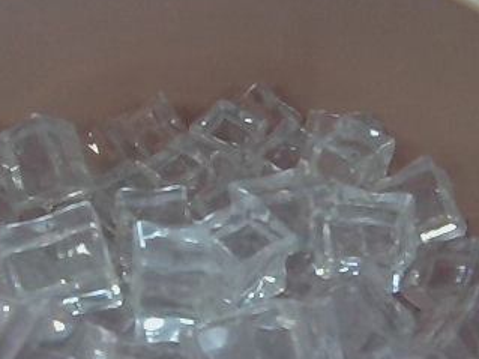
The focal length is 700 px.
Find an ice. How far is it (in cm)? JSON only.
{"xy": [53, 256], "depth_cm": 19.2}
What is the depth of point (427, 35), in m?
0.231
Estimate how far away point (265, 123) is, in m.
0.249
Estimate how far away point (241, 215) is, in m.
0.208
